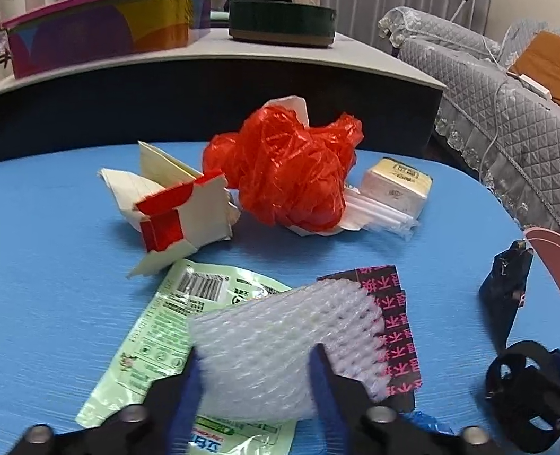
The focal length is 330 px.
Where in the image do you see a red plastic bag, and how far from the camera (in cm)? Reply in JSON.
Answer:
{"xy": [290, 169], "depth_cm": 18.1}

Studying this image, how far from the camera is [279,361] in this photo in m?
0.116

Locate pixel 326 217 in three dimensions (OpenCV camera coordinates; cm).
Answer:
(2.9, -0.6, 20.3)

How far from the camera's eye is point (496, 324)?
0.599ft

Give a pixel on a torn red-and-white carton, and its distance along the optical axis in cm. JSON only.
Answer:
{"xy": [180, 211], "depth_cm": 16.3}

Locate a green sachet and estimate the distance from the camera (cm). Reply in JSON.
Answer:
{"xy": [164, 339], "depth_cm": 15.8}

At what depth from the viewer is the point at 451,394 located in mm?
149

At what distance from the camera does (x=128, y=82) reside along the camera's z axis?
0.957 feet

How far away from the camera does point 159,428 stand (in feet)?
0.219

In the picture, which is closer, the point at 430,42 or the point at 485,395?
the point at 485,395

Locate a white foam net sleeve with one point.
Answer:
(286, 339)

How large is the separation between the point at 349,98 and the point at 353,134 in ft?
0.362

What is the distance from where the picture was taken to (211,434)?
123 mm

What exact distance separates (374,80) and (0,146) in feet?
1.516

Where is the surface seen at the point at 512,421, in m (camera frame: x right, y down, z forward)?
(0.127, 0.096, 0.117)

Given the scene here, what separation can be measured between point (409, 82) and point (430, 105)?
39 millimetres

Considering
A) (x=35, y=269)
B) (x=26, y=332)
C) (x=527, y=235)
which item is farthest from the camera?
(x=527, y=235)

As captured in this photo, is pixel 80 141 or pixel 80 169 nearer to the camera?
pixel 80 169

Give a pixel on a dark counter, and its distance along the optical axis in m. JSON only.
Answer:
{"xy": [205, 83], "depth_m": 0.305}

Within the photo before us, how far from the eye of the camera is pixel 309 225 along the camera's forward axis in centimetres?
21.1

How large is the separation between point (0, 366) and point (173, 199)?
14.6cm

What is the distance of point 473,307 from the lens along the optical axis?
201 mm
